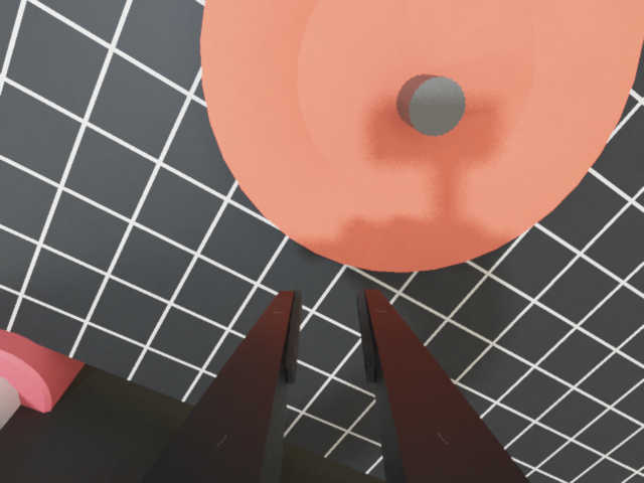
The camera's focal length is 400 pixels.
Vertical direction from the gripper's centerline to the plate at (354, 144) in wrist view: Up.
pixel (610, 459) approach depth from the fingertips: 15.3 cm.
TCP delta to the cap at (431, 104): Right: 5.1 cm, then up: 4.1 cm, then forward: 11.1 cm.
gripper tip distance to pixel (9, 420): 29.6 cm.
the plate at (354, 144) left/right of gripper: Right.
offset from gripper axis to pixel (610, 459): Right: 26.5 cm, then down: 27.7 cm.
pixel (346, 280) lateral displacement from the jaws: Right: 1.4 cm.
